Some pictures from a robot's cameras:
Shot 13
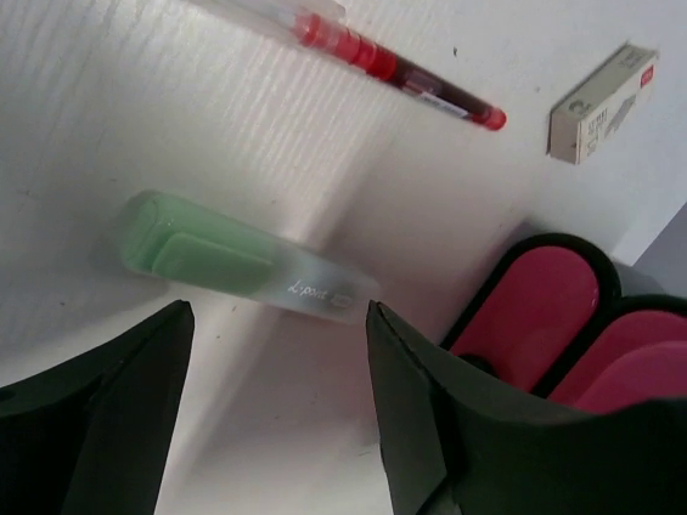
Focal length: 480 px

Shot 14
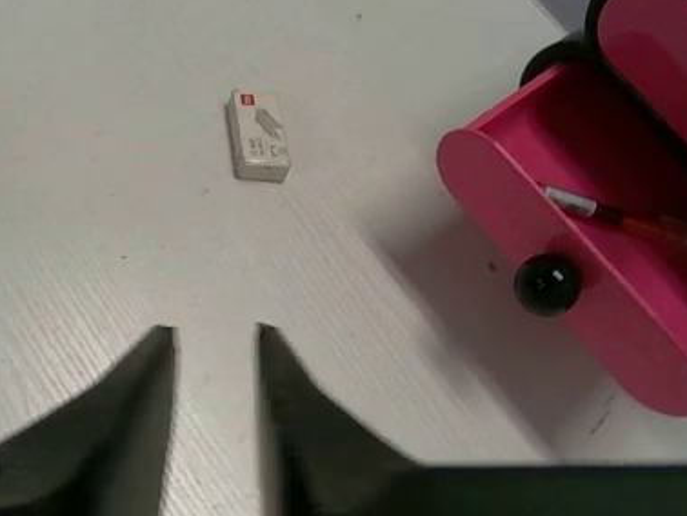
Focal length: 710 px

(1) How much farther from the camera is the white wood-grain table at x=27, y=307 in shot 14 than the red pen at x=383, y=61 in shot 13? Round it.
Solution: 8 in
